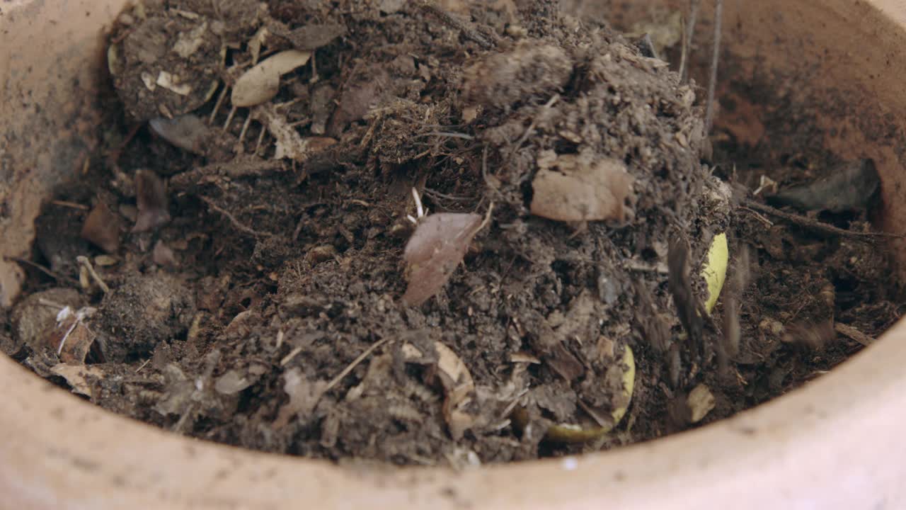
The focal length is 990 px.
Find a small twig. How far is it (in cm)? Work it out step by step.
Pixel: (233, 219)
Opposite edges: (198, 196), (268, 236)
Apparent span = √((268 - 198)² + (236 - 196)²) = 81 px
Physical span ≈ 2.8 cm
Distance from the camera = focal length × physical span / apparent span = 990 × 2.8 / 81 = 34.2 cm
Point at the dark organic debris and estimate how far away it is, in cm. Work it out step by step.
Pixel: (834, 190)
Opposite edges: (769, 203), (880, 179)
Apparent span = √((880 - 769)² + (203 - 179)²) = 114 px
Physical span ≈ 3.9 cm
Distance from the camera = focal length × physical span / apparent span = 990 × 3.9 / 114 = 33.9 cm
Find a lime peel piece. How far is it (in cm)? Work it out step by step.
Pixel: (715, 270)
Opposite edges: (708, 314), (720, 232)
Apparent span = √((720 - 708)² + (314 - 232)²) = 83 px
Physical span ≈ 2.5 cm
Distance from the camera = focal length × physical span / apparent span = 990 × 2.5 / 83 = 29.8 cm
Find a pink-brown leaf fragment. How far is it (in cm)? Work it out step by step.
Pixel: (581, 190)
Opposite edges: (534, 191), (630, 188)
Apparent span = √((630 - 534)² + (191 - 188)²) = 96 px
Physical span ≈ 2.6 cm
Distance from the camera = focal length × physical span / apparent span = 990 × 2.6 / 96 = 26.8 cm
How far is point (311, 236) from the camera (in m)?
0.332
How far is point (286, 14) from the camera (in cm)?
35.8
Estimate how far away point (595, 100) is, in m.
0.273
